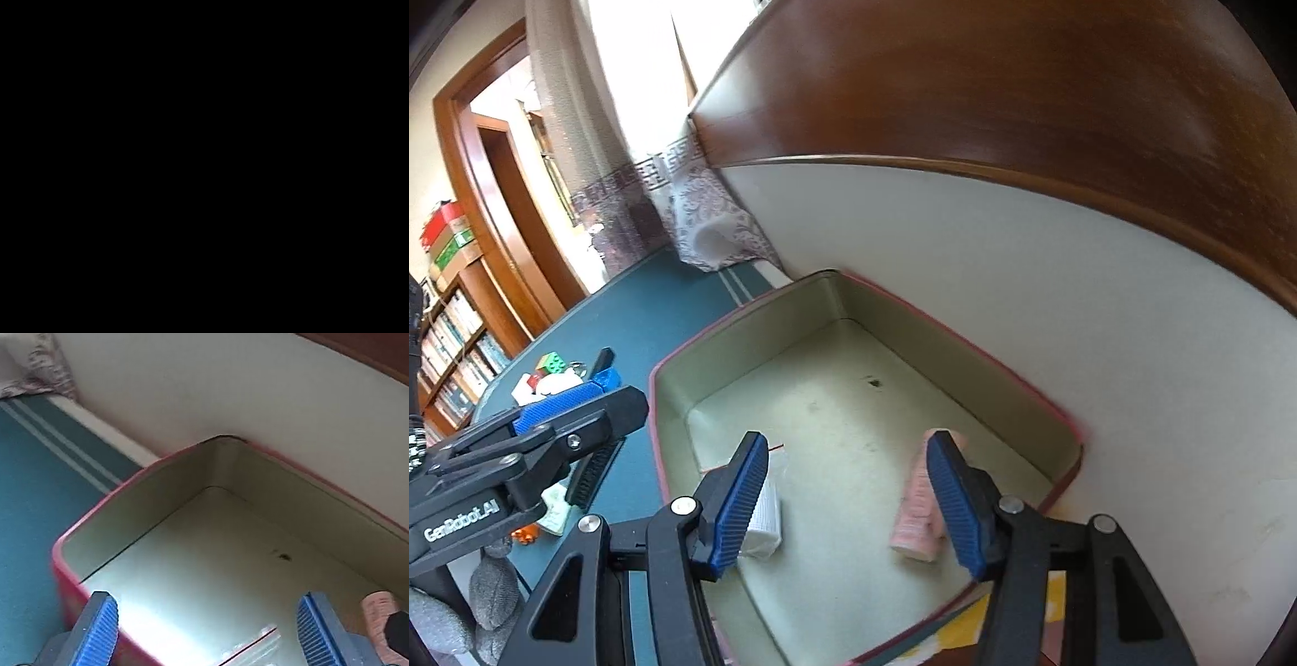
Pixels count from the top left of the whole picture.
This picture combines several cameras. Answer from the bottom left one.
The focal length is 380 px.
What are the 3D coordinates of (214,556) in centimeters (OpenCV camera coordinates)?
(0.7, 4.0, 27.0)

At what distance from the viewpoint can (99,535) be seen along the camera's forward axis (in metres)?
0.230

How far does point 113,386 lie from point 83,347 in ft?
0.178

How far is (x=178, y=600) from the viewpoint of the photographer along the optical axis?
0.238 m

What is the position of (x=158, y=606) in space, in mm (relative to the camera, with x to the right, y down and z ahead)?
(-29, 67, 234)

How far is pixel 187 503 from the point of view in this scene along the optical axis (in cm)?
30.4

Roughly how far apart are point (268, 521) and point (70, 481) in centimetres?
16.2

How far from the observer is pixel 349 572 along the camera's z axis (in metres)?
0.274

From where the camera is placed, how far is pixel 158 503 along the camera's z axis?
27.1cm

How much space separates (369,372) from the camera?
0.671ft

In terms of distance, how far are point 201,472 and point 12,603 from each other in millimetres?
169

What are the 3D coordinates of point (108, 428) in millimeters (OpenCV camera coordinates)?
(-93, -70, 363)

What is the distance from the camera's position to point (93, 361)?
346mm

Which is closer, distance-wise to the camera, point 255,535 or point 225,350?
point 225,350

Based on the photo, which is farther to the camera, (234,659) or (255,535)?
(255,535)

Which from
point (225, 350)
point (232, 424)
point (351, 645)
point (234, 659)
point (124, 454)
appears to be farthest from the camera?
point (124, 454)

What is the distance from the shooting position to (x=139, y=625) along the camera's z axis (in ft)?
0.726

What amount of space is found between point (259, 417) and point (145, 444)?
0.427ft

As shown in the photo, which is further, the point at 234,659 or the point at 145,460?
the point at 145,460

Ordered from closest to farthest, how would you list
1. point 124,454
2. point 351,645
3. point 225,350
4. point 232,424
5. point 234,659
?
point 351,645 → point 234,659 → point 225,350 → point 232,424 → point 124,454

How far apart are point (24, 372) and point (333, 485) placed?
1.102 ft

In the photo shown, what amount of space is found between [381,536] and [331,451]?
7.1cm

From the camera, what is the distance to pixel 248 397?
26.7 cm
